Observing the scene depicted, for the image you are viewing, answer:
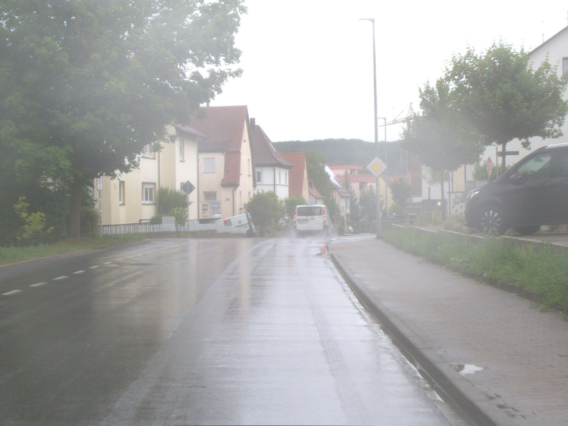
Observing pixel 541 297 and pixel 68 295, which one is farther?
pixel 68 295

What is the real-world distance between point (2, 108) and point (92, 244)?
6.53 metres

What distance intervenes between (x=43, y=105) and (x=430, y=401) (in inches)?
1215

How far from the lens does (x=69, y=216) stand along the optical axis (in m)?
40.4

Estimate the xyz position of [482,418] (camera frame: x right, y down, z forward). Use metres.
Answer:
(1.34, 1.37, 8.20)

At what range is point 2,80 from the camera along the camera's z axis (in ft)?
125

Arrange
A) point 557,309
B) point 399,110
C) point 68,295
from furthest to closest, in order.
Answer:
1. point 399,110
2. point 68,295
3. point 557,309

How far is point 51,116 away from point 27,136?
2.19 meters

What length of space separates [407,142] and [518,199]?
63.0 ft

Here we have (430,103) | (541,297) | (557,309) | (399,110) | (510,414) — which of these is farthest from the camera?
(430,103)

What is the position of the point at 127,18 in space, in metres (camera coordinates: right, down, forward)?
(-5.62, -6.96, 43.73)

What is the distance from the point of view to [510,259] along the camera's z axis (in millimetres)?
19805

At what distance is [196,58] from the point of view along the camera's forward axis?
43.3 metres

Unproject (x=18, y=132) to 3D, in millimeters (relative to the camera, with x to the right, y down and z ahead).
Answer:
(-8151, -2460, 37286)

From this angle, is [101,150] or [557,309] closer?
[557,309]

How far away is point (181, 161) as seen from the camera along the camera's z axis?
7795 centimetres

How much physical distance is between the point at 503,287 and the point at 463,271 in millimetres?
4326

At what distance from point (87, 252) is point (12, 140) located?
639 centimetres

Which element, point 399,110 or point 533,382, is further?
point 399,110

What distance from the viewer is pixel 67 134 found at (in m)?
45.8

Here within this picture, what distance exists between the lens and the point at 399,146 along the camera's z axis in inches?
1776

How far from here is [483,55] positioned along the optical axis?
30751 millimetres

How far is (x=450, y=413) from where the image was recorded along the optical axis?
29.0ft
